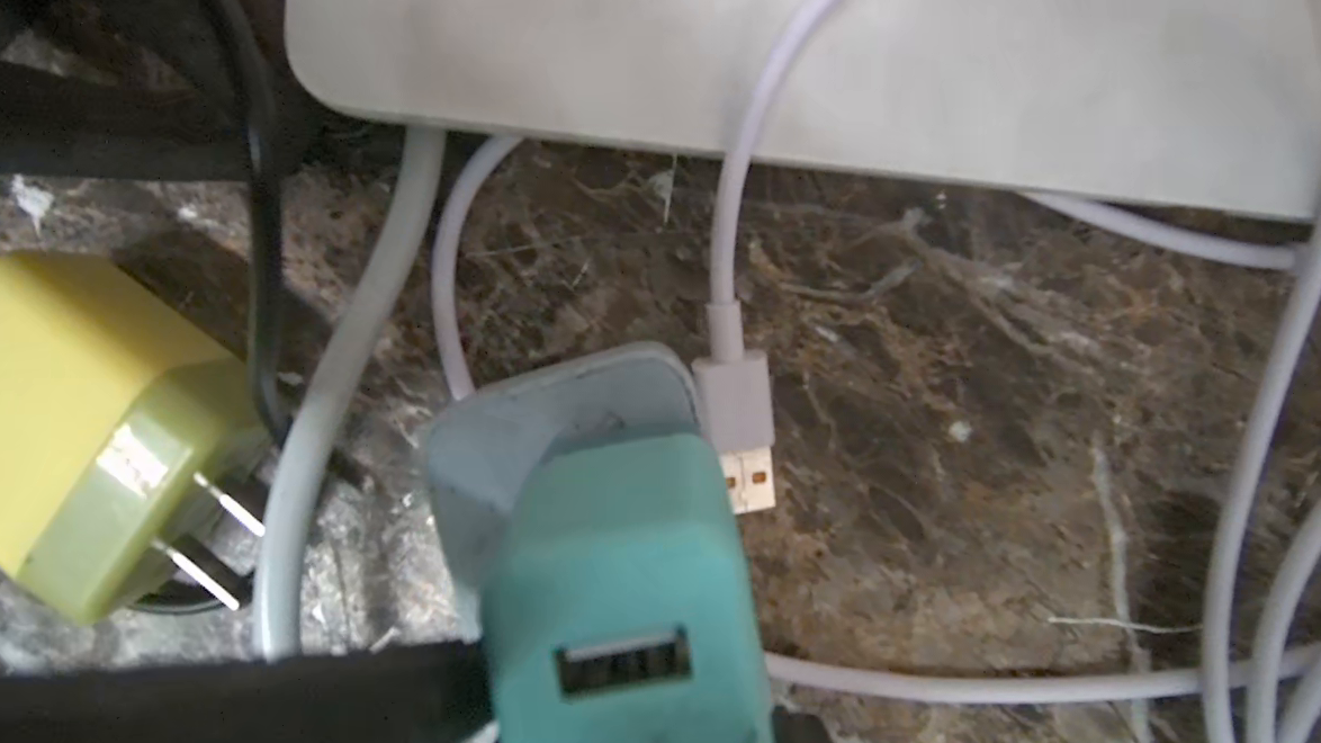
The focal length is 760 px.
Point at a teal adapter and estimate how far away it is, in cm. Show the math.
Position in the image: (621, 635)
Edges: (499, 723), (768, 682)
Apparent span = √((768 − 499)² + (723 − 682)²) = 272 px
Physical span ≈ 2.5 cm
Distance from the camera = focal length × physical span ÷ apparent span = 760 × 2.5 ÷ 272 = 7.0 cm
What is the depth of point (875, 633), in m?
0.151
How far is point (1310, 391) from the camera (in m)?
0.151
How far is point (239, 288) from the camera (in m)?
0.143
